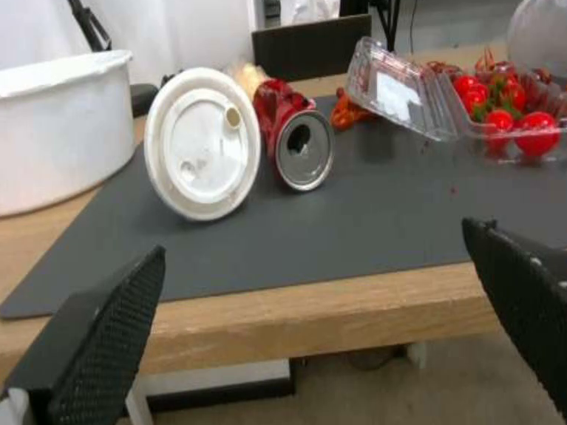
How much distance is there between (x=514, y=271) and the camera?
95mm

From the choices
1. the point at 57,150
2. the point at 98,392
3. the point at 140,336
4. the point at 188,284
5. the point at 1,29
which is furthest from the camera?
the point at 1,29

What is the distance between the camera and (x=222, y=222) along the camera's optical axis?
287 millimetres

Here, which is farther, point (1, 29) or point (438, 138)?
point (1, 29)

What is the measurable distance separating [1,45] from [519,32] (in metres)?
0.99

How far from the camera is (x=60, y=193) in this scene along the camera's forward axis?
1.176 feet

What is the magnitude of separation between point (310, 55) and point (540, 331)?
2.151 ft

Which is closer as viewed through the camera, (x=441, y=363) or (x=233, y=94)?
(x=233, y=94)

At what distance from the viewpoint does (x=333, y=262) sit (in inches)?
9.04

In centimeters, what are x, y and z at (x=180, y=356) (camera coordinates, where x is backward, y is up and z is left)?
(-20.2, -6.1, 5.8)

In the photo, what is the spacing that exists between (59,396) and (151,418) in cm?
118.7

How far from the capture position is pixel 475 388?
3.573 feet

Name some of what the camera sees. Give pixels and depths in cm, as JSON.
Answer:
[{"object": "can", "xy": [301, 147], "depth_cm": 31.0}]

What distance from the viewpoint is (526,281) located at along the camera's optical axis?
0.09 meters

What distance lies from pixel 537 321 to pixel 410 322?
0.11m

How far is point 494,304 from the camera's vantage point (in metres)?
0.11

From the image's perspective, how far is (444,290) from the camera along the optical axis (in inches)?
7.73

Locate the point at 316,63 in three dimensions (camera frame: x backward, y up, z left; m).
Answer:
(-0.698, 0.217, -0.063)
